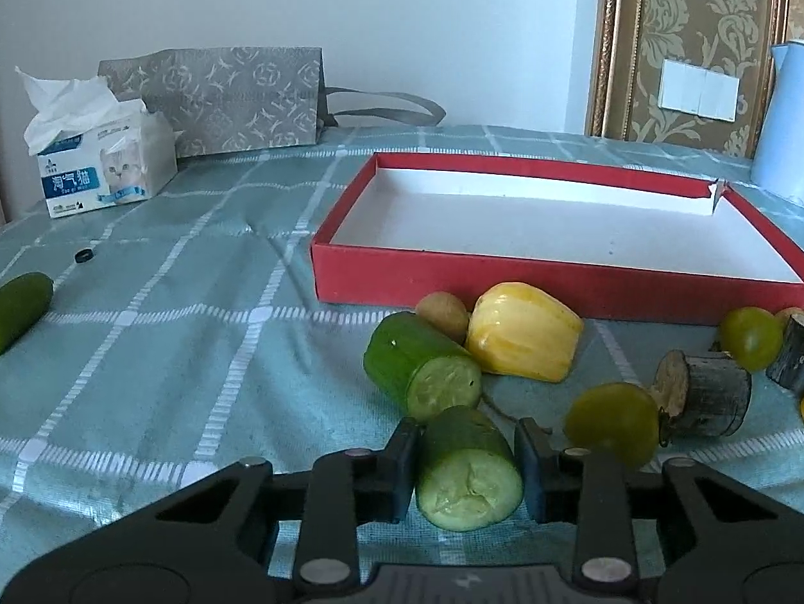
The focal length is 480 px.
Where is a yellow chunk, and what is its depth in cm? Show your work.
Position in the image: (523, 331)
Opposite edges: (471, 316), (575, 349)
Apparent size = sqrt((575 - 471)^2 + (349 - 316)^2) = 109 px
Real size: about 4.8 cm
Distance from the camera = focal length * real size / apparent size = 480 * 4.8 / 109 = 21.1 cm
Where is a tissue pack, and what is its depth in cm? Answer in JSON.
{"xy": [124, 160], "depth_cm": 34.8}
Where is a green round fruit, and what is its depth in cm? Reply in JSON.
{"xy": [747, 335], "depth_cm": 21.0}
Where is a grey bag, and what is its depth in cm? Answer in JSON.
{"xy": [231, 97], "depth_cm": 46.1}
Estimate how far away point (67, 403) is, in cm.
16.5
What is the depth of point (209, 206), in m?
0.36
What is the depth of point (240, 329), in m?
0.23
